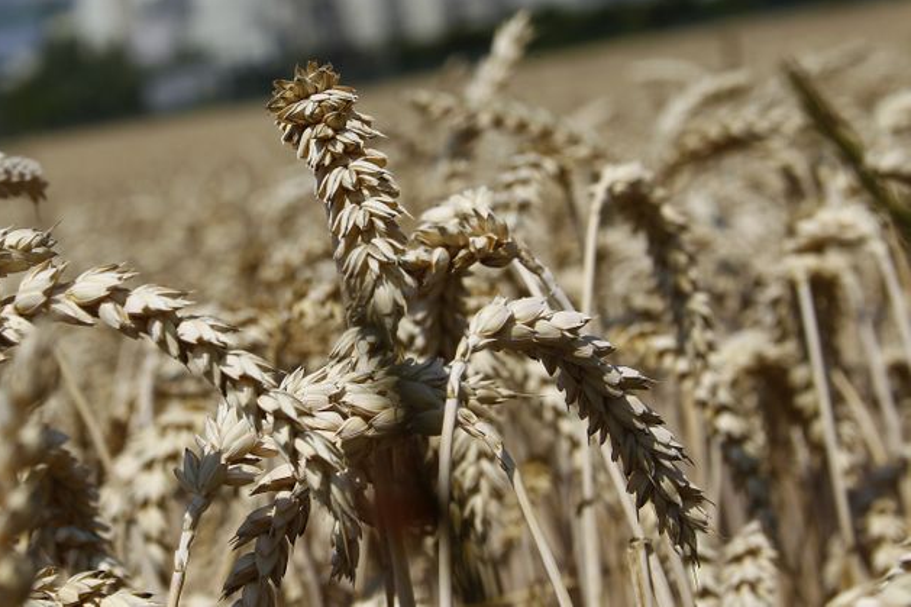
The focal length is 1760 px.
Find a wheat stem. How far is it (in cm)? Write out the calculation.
Position in the image: (826, 419)
Edges: (800, 271), (858, 581)
Span in pixels = √((858 − 800)² + (581 − 271)²) = 315 px
True span ≈ 12.5 cm
Depth = focal length × true span / span in pixels = 1760 × 12.5 / 315 = 69.8 cm
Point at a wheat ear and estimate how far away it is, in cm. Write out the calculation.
Position in the image: (600, 406)
Edges: (501, 299), (704, 528)
Span in pixels = √((704 − 501)² + (528 − 299)²) = 306 px
True span ≈ 8.5 cm
Depth = focal length × true span / span in pixels = 1760 × 8.5 / 306 = 48.9 cm
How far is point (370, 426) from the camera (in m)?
0.478
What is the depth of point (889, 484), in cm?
74.4
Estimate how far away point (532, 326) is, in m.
0.485
